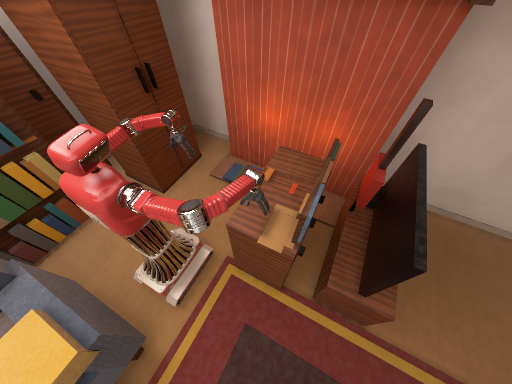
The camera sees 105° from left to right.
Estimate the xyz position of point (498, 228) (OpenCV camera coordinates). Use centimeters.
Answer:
(253.9, 38.2, 207.4)

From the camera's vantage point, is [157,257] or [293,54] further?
[293,54]

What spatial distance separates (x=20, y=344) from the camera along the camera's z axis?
2.936ft

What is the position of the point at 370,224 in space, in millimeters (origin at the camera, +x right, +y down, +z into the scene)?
(973, 276, 1684)

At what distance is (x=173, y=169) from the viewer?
241.6 centimetres

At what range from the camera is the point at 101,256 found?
1.964m

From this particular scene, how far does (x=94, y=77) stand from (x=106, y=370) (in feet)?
6.088

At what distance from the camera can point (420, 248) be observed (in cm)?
91.4

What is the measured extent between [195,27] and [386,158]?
88.65 inches

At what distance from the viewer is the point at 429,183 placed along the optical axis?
208.4cm

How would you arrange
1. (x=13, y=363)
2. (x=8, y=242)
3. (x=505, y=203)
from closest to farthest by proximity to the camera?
(x=13, y=363), (x=8, y=242), (x=505, y=203)

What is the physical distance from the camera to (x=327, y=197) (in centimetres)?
236.2

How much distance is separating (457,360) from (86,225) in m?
3.560

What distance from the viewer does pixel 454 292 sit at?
177.5 centimetres

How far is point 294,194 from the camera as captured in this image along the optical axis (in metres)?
1.364

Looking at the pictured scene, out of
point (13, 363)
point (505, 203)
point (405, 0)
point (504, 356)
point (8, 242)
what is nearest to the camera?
point (13, 363)

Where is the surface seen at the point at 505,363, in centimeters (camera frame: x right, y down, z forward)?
(186.7, 128.4, 148.2)

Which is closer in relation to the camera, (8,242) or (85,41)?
(85,41)

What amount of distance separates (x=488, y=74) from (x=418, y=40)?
2.160 ft

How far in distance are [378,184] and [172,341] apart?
6.275 feet

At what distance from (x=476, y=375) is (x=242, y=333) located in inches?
68.09

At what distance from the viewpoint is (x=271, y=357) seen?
147.4 cm

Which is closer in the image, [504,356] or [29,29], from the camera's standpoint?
[29,29]
